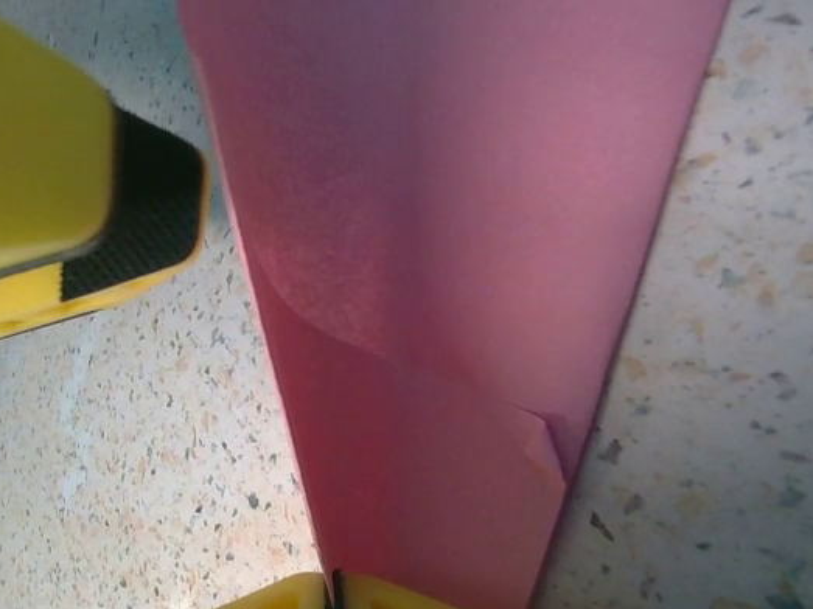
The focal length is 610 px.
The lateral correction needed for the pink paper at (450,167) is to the right.
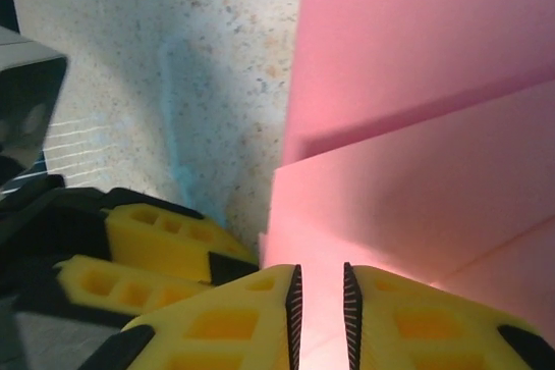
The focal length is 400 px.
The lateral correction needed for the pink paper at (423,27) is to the right.
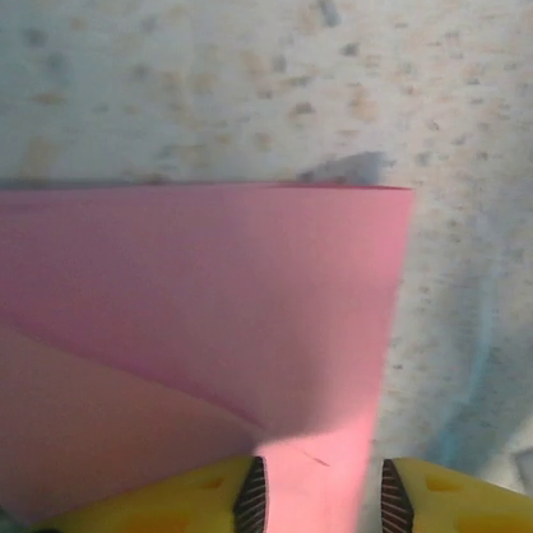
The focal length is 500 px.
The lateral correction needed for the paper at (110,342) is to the left.
